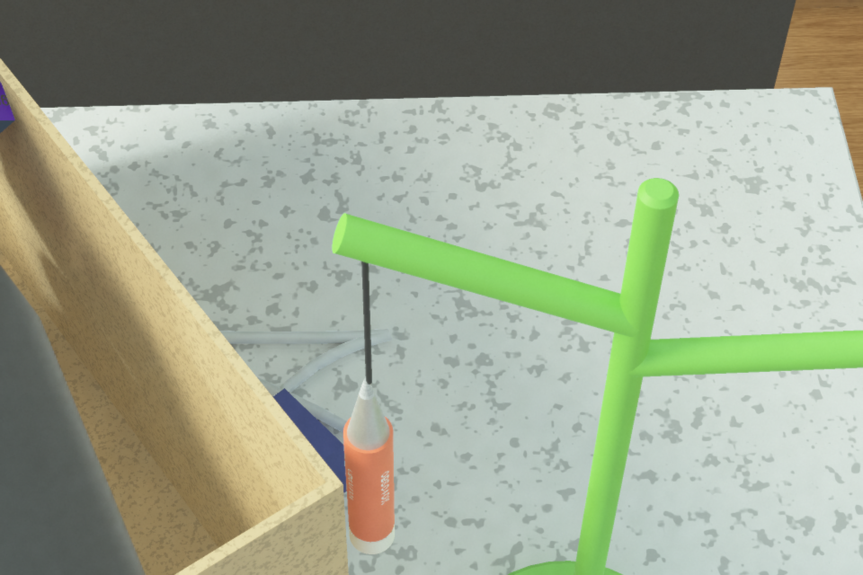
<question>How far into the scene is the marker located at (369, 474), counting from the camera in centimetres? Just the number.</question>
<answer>63.7</answer>
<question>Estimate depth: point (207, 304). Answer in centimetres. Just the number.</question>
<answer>93.4</answer>
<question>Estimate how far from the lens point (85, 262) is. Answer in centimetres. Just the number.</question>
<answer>77.5</answer>
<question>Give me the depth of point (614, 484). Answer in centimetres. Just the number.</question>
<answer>64.4</answer>
